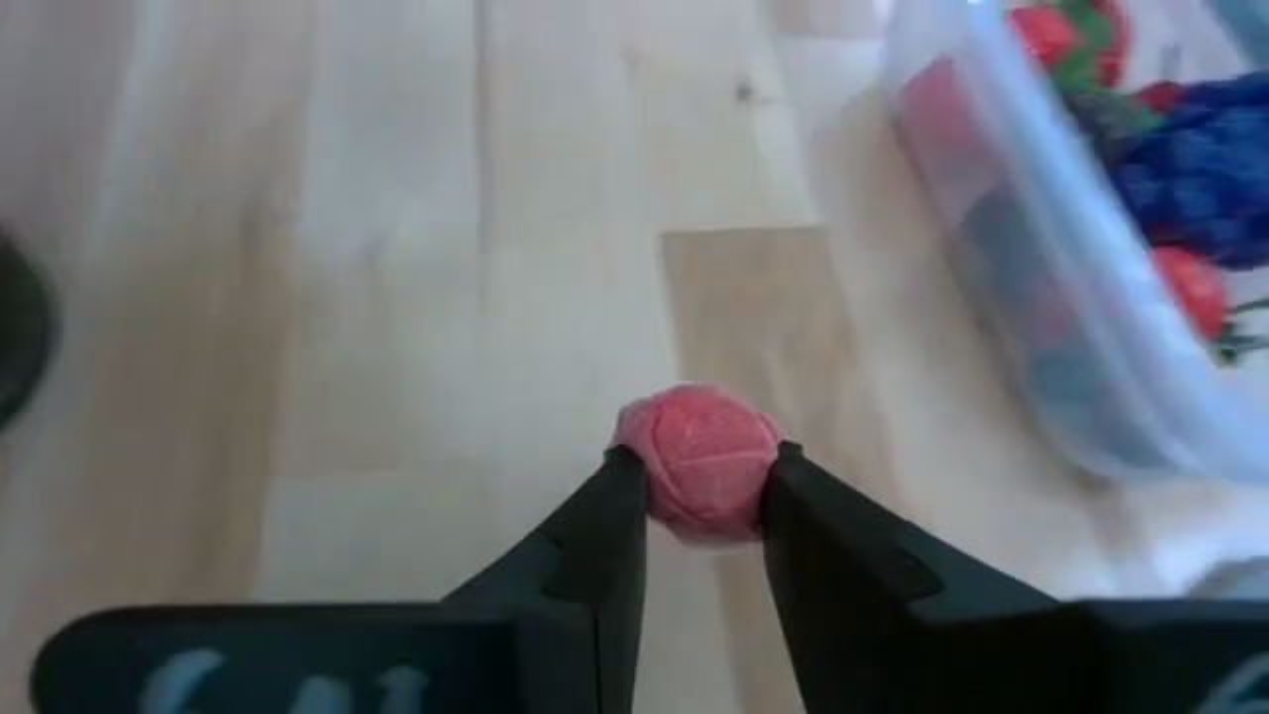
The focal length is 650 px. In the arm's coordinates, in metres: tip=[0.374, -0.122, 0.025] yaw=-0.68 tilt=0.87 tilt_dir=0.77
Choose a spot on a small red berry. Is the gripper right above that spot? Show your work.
Small red berry: at (691, 447)
Where the gripper would land: (700, 475)
Offset right in the image ≈ -0.003 m
Offset up in the image ≈ 0.001 m
Image right, in the arm's axes = (cos(yaw), sin(yaw)) = (cos(-0.68), sin(-0.68)) = (0.778, -0.629)
Image up, in the arm's axes = (-sin(yaw), cos(yaw)) = (0.629, 0.778)
Move = offset right · image right + offset up · image up = -0.003 · (0.778, -0.629) + 0.001 · (0.629, 0.778) = (-0.002, 0.003) m
Goal = tip + move = (0.374, -0.122) + (-0.002, 0.003) = (0.372, -0.119) m
Distance to move = √((-0.002)² + 0.003²) = 0.004 m
Lined up (within 0.02 m)? 0.004 < 0.02, so yes
